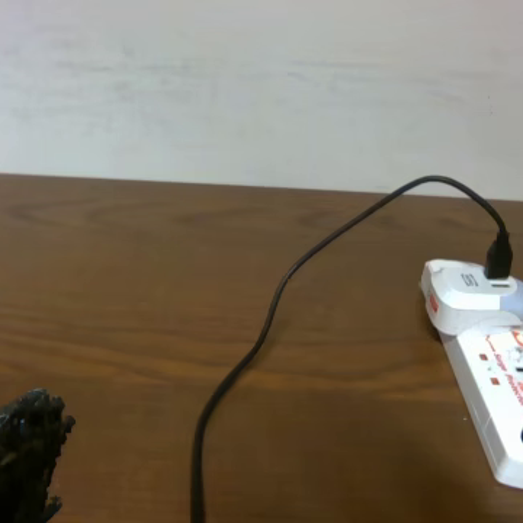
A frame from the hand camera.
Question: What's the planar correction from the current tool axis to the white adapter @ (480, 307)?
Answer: 137 millimetres right, 97 millimetres down

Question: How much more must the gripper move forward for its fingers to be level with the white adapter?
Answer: 217 millimetres

